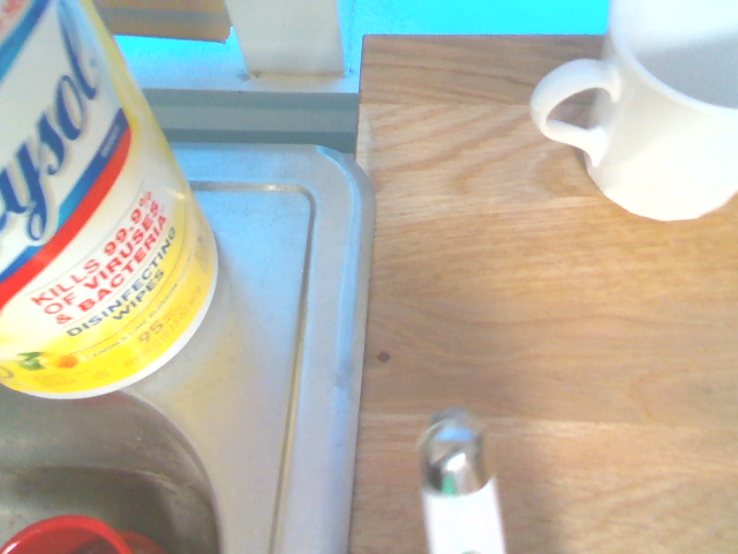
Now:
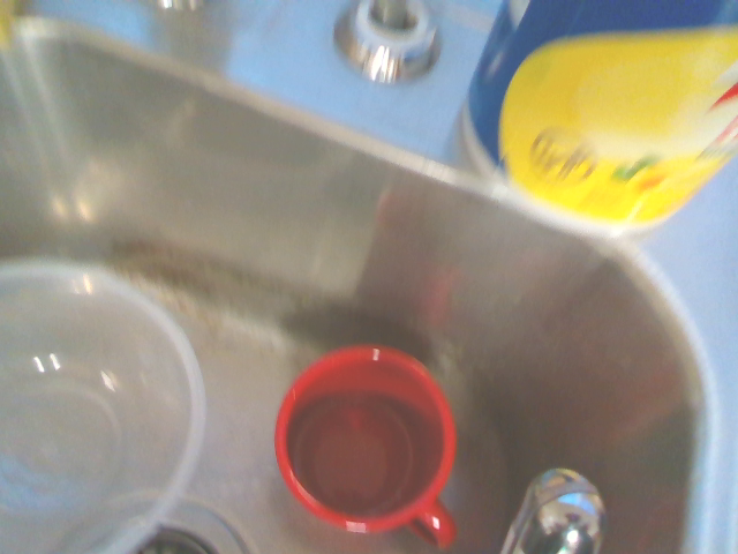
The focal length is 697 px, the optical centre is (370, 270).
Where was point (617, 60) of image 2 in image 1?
out of view
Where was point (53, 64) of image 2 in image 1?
out of view
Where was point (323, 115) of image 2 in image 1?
out of view
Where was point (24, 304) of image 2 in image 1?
out of view
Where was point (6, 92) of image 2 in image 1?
out of view
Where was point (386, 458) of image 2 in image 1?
out of view
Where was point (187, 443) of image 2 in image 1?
out of view
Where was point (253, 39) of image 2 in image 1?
out of view
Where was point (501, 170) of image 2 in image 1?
out of view
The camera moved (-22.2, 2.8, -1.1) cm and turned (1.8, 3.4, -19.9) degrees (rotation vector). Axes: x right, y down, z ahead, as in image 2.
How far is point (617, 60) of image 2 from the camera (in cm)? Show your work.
In image 1: out of view, so can't triangulate
Estimated depth ~ 20.6 cm
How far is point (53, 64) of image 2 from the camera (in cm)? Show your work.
In image 1: out of view, so can't triangulate
Estimated depth ~ 30.0 cm
